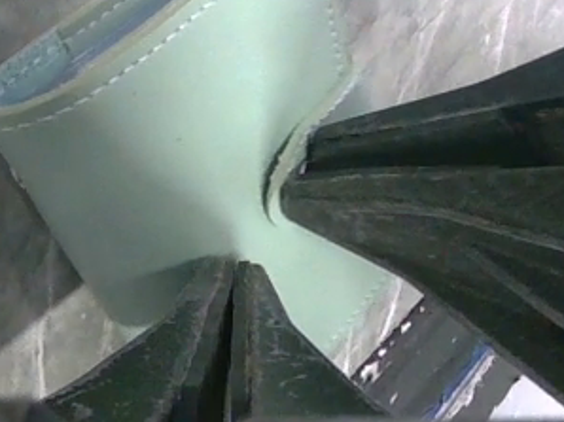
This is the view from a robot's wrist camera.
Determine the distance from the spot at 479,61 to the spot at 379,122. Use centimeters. 12.1
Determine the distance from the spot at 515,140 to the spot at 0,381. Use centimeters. 10.7
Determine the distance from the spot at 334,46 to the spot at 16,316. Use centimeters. 8.3
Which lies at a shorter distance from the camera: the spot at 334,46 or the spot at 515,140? spot at 515,140
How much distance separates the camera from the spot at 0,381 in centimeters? 14.5
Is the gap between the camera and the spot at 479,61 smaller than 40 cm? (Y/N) Y.
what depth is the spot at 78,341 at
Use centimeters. 15.6
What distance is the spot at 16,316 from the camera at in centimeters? 14.2
